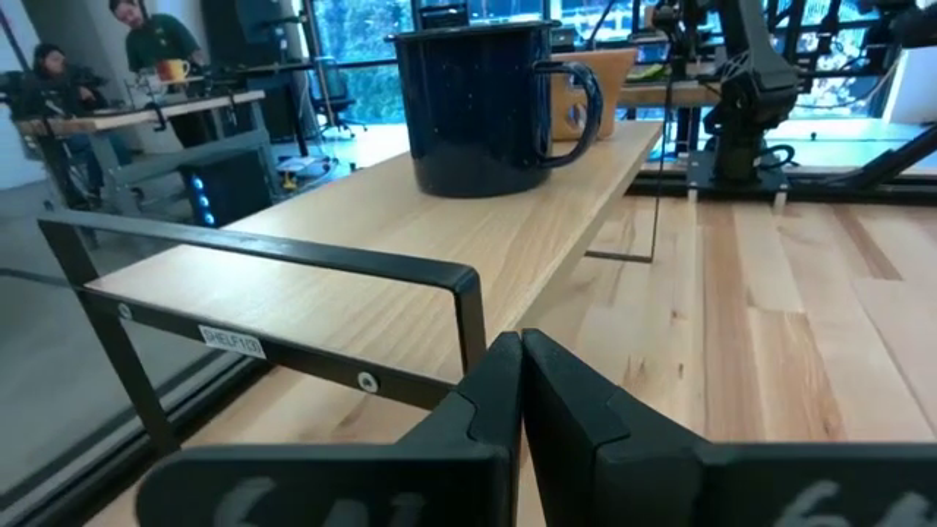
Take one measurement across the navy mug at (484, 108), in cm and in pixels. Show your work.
Real size ≈ 10.8 cm
Edge pixels: (406, 121), (600, 89)
Size in pixels = √((600 − 406)² + (121 − 89)²) = 197 px
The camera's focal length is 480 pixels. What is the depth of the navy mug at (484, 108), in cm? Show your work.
Depth = focal length × real size / size in pixels = 480 × 10.8 / 197 = 26.3 cm
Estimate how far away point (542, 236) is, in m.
0.215
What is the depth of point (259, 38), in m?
3.398
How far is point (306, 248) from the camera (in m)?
0.136
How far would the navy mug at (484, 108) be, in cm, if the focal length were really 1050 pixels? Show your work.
Depth = focal length × real size / size in pixels = 1050 × 10.8 / 197 = 57.6 cm
